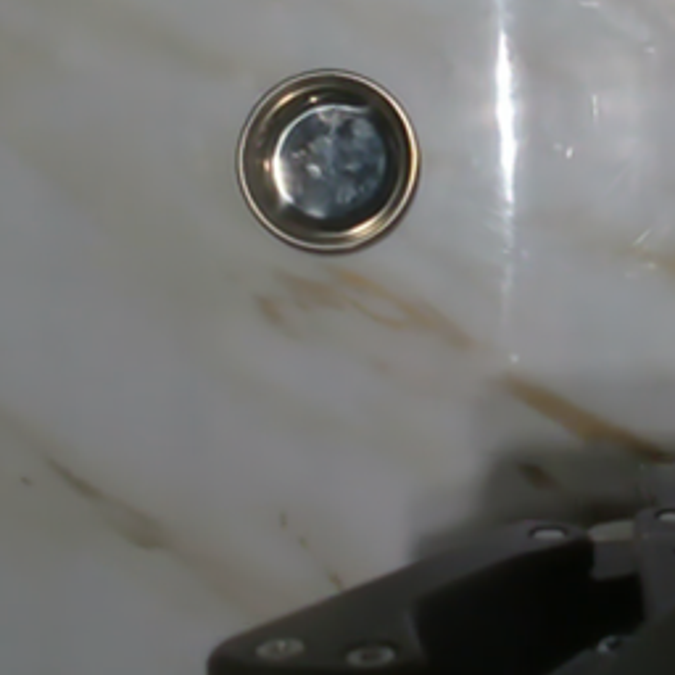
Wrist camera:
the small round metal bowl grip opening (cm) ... 6.2
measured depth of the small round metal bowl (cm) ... 40.9
